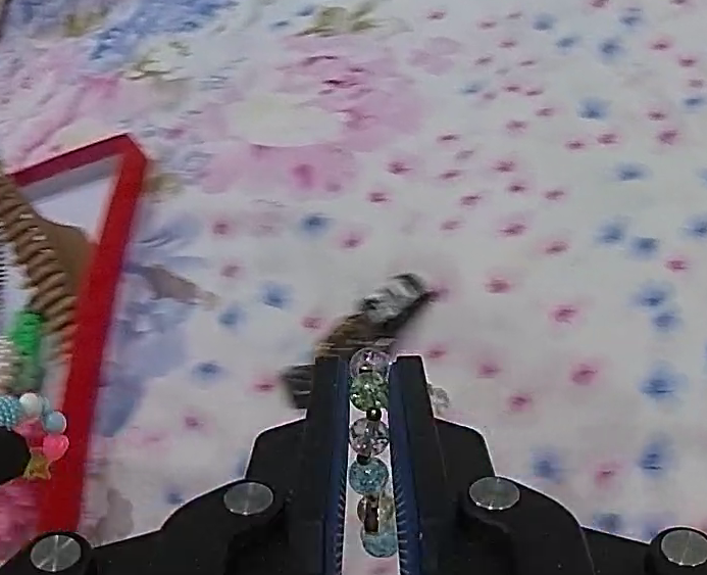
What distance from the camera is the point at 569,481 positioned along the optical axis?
0.195 metres

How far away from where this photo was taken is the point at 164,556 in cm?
6.8

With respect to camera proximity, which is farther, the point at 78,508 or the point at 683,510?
the point at 78,508

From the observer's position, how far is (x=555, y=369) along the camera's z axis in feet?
0.721

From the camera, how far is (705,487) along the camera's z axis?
0.558 ft

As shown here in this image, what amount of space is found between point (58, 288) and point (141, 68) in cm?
22.3

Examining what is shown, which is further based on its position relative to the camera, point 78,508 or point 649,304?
point 78,508

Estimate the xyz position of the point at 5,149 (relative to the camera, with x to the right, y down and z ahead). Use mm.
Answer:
(-312, -115, 490)

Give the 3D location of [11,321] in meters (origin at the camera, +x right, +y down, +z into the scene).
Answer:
(-0.218, 0.027, 0.361)

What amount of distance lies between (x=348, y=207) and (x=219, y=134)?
11.4cm

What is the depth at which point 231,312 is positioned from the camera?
1.018 ft

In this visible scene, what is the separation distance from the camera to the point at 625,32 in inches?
11.65

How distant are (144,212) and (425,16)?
0.221 m

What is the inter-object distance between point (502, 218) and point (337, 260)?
83 mm

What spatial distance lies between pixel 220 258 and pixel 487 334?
154 mm

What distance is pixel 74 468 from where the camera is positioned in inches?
10.94

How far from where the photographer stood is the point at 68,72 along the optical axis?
0.509 m

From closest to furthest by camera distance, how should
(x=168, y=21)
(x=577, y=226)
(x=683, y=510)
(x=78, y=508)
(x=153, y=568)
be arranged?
1. (x=153, y=568)
2. (x=683, y=510)
3. (x=577, y=226)
4. (x=78, y=508)
5. (x=168, y=21)

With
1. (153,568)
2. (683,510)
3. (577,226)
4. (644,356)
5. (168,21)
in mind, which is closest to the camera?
(153,568)

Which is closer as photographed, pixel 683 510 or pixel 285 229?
pixel 683 510

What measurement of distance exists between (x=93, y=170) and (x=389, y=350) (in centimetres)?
25.7

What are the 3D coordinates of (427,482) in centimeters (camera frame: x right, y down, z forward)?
(1.0, 2.7, 8.4)

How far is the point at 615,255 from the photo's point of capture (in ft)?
0.767
